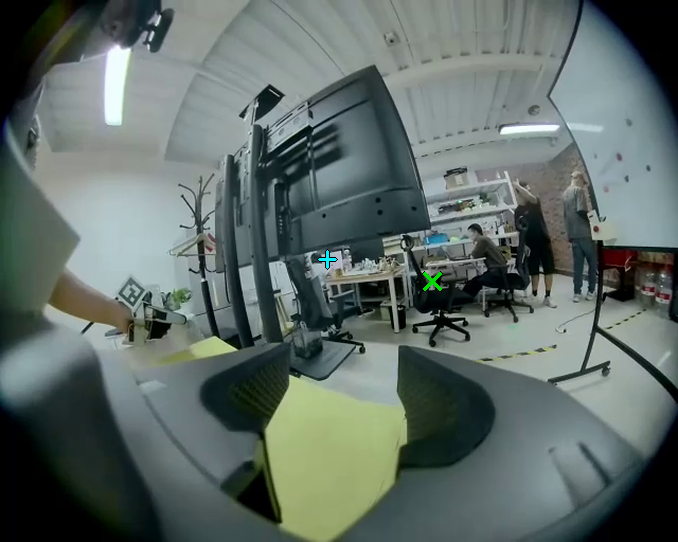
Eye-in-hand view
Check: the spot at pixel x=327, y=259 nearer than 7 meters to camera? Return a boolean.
True
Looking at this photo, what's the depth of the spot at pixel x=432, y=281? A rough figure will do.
2.2 meters.
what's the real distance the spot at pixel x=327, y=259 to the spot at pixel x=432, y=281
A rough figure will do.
1.8 meters.
